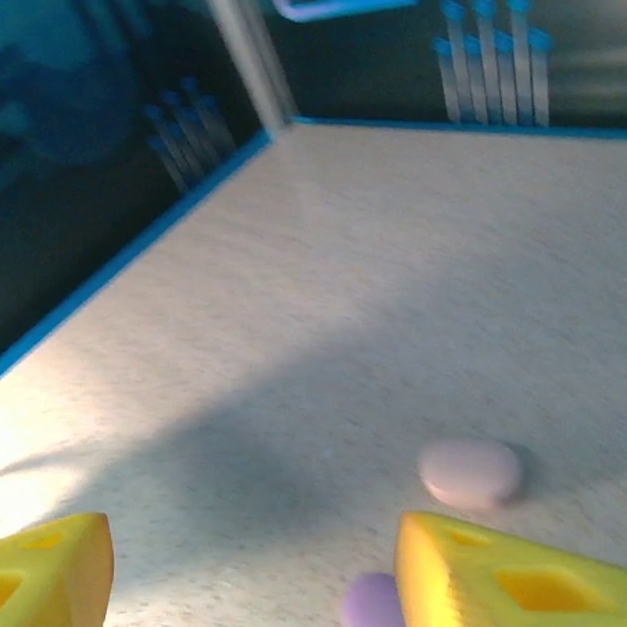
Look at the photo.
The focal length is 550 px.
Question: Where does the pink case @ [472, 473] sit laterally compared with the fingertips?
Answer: Just about 13.8 centimetres to the right.

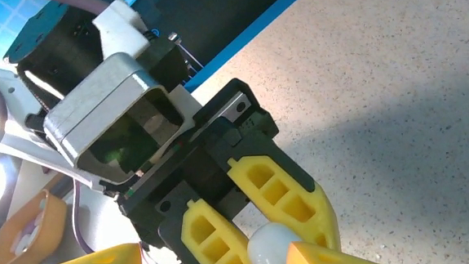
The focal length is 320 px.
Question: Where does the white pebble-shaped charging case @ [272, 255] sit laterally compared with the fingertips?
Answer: Just about 2.2 centimetres to the right.

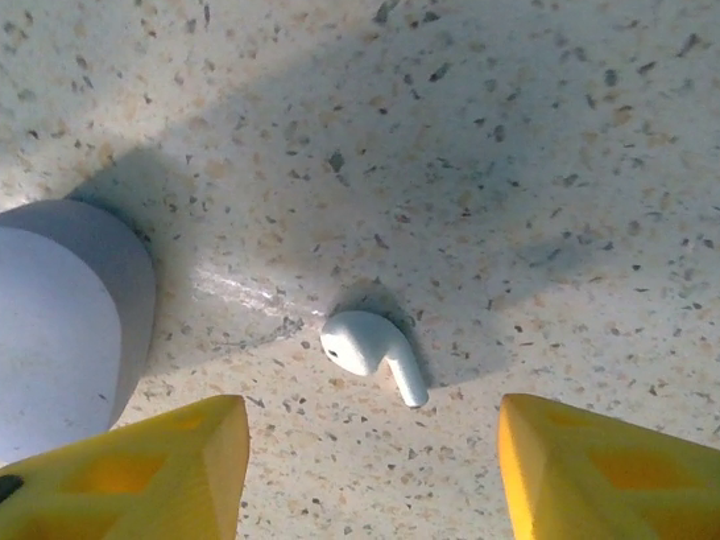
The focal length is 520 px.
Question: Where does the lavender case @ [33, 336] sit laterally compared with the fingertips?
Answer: Just about 6.6 centimetres to the left.

